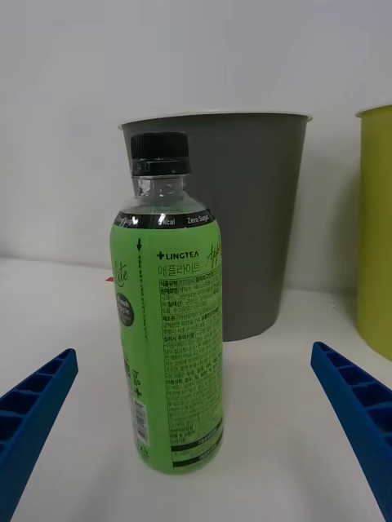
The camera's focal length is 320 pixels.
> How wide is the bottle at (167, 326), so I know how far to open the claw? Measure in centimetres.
Just about 5.9 centimetres.
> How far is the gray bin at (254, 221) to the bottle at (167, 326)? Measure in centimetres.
About 17.1 centimetres, straight-line.
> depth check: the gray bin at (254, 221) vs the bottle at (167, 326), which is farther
The gray bin, I'd say.
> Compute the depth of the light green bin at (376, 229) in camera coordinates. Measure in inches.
That's 11.4 inches.
